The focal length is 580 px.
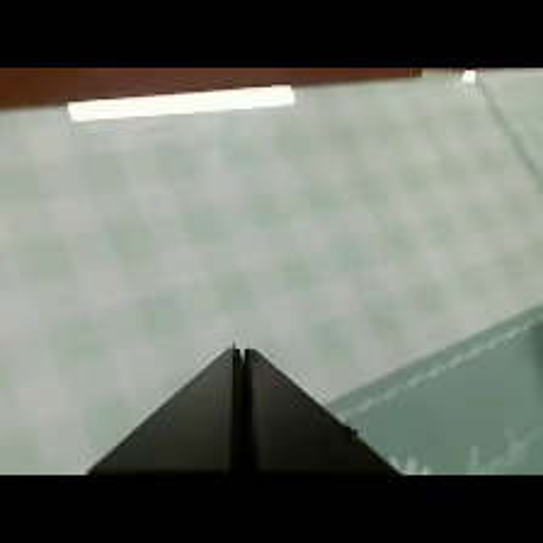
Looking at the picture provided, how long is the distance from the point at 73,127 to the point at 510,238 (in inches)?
22.16

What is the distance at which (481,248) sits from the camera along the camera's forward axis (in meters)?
0.740

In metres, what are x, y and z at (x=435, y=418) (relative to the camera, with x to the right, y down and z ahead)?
(0.191, 0.144, 0.609)

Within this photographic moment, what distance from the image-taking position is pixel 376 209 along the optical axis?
0.687m

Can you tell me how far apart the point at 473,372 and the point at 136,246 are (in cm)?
40.1

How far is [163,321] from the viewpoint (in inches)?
20.43

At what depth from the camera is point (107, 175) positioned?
1.801ft

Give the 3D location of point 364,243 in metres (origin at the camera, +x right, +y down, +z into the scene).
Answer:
(0.127, -0.042, 0.662)

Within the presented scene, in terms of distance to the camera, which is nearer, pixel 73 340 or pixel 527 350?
pixel 73 340

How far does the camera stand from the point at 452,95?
821 millimetres

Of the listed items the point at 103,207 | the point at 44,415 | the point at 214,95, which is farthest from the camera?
the point at 214,95

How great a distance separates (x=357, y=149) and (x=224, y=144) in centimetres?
17.9

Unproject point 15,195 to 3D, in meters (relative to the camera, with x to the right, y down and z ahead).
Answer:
(-0.205, -0.074, 0.502)

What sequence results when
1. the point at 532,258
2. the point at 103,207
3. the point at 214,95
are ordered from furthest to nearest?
1. the point at 532,258
2. the point at 214,95
3. the point at 103,207

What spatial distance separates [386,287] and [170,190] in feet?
0.855

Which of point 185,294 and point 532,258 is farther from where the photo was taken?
point 532,258

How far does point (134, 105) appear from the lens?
1.921ft

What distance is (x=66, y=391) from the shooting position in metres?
0.461

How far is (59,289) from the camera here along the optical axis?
489 mm

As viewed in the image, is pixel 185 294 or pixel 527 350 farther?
pixel 527 350

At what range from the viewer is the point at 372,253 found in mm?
660

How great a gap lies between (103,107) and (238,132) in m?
0.146

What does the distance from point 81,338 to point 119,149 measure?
7.65 inches
